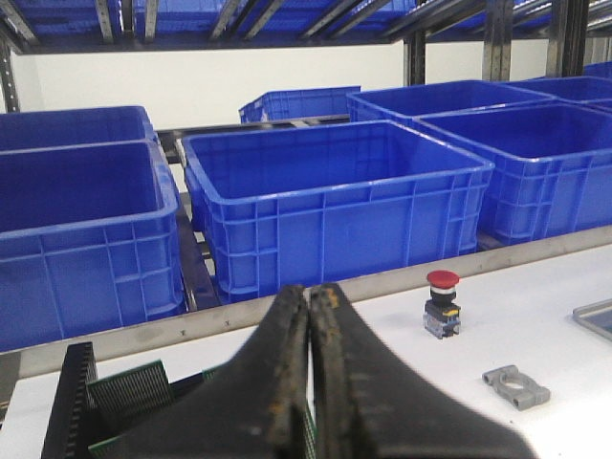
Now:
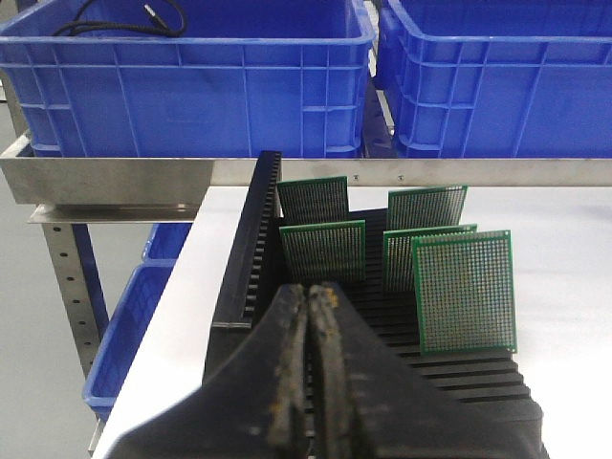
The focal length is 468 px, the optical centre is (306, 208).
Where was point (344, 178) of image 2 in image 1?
[160, 361]
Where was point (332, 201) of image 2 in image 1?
[151, 388]
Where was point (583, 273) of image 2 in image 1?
hidden
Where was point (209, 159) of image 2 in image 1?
[15, 351]
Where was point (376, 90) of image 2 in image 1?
[194, 233]
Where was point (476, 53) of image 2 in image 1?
[270, 207]
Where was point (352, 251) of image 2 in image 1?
hidden
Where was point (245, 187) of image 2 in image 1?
[61, 372]
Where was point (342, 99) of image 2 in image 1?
[156, 264]
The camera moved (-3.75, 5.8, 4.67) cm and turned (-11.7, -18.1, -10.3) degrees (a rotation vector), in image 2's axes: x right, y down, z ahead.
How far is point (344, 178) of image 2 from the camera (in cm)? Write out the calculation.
Match in image 1: (160, 361)
Lens distortion: small
Without the rotation = (160, 361) rotated by (11.7, 18.1, 10.3) degrees = (300, 242)
Shift in y = 242 - 178 = 64 px
Pixels from centre = 242 - 208 = 34 px
Depth = (focal length × move down - pixels from centre × move ahead) / shift = (468 × 5.8 - 34 × 4.67) / 64 = (2714.4 - 158.78) / 64 = 2555.62 / 64 = 39.9 cm
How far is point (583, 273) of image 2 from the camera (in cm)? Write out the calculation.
Match in image 1: hidden, so can't triangulate
Depth ≈ 43.4 cm
